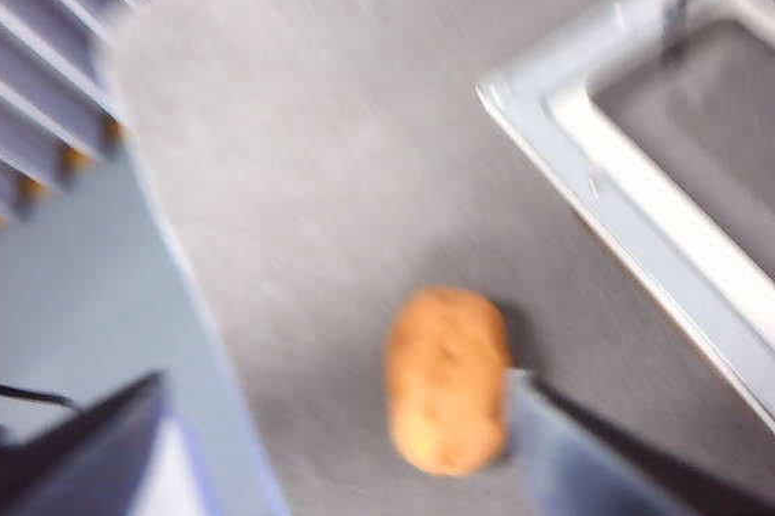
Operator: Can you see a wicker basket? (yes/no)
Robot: No.
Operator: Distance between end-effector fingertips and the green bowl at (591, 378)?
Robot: I don't see a green bowl.
Operator: How far away from the fingertips is the orange-brown potato at (448, 379)?
Robot: approx 16.1 centimeters
